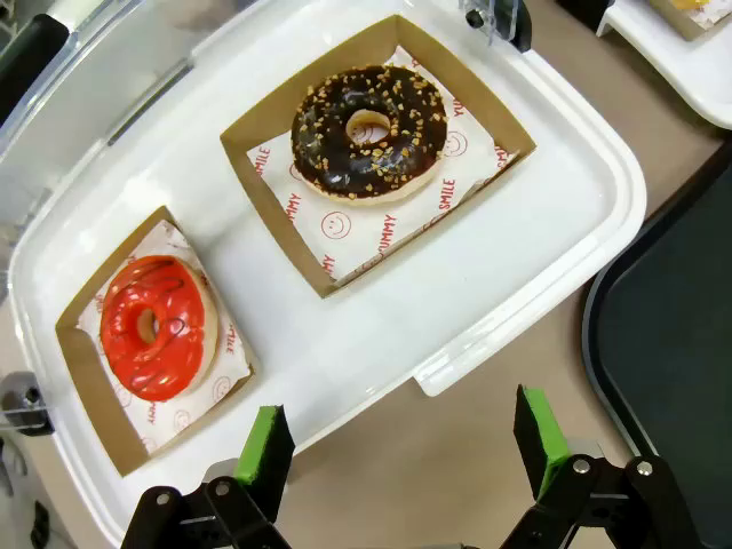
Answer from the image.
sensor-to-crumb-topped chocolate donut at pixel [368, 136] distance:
237 millimeters
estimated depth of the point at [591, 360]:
206 millimeters
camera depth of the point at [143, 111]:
286 millimeters
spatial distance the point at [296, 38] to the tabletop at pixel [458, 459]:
317 millimeters
